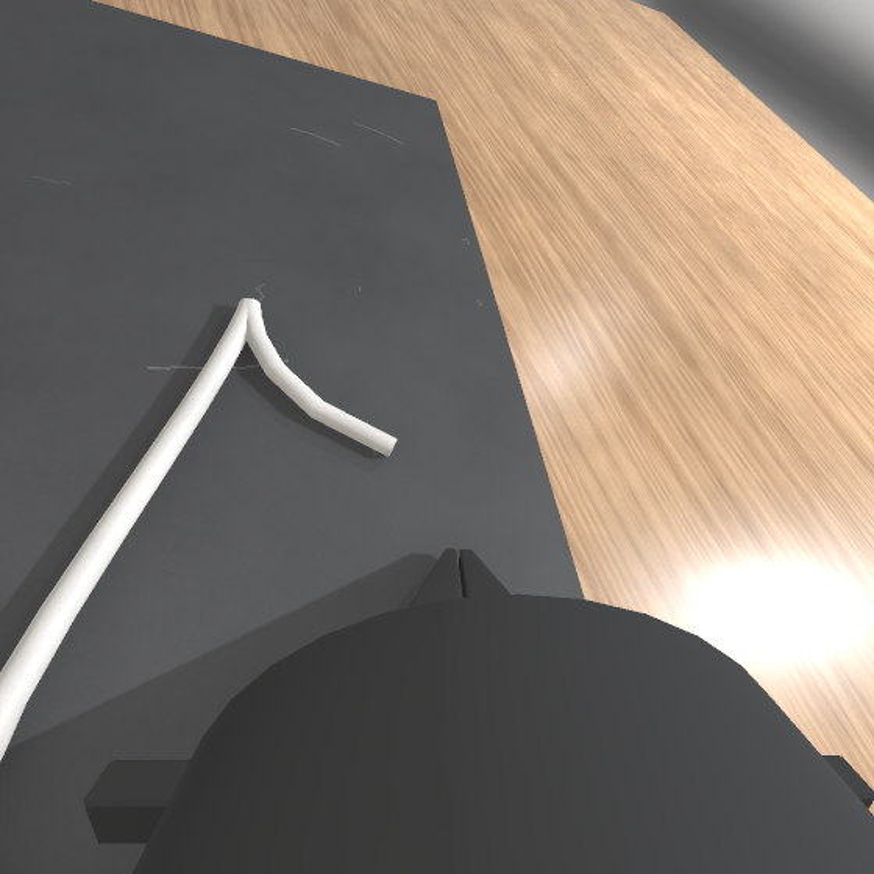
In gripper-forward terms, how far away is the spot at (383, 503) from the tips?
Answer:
approx. 0.010 meters
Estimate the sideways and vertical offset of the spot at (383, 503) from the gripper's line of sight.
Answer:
0.022 meters to the left / 0.013 meters up
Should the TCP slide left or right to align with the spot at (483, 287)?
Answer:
right
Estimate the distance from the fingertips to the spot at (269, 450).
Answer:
approx. 0.064 meters
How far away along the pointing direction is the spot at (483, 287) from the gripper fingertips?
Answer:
approx. 0.095 meters
